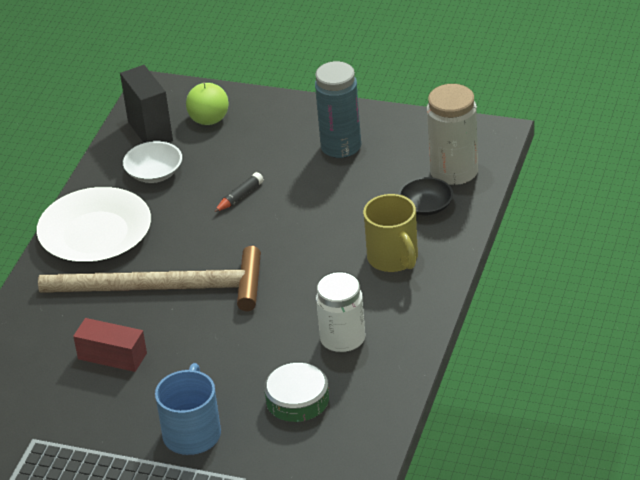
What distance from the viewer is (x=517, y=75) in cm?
448.1

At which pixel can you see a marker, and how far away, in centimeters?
[240, 191], 315.1 centimeters

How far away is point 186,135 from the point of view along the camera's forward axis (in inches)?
129.57

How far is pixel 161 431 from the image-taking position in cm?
280.4

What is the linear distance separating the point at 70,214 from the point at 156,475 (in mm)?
572

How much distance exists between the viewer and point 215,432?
9.088ft

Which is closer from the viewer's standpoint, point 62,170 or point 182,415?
point 182,415

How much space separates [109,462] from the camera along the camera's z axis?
9.004 ft

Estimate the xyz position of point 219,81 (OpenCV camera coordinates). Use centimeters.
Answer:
(-16.2, -25.5, 339.3)

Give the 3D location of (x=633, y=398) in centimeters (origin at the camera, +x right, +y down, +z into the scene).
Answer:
(55.5, 28.0, 373.1)

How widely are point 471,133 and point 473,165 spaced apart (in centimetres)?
6.2

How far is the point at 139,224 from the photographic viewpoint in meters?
3.113

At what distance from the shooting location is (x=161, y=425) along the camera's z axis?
276.4cm

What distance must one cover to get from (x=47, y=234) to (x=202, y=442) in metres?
0.508

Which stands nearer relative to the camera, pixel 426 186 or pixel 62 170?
pixel 426 186

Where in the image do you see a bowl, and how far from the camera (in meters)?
(152,161), 3.240 meters

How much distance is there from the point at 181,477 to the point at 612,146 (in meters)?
1.810

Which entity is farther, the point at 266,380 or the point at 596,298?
the point at 596,298

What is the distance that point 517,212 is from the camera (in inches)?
162.99
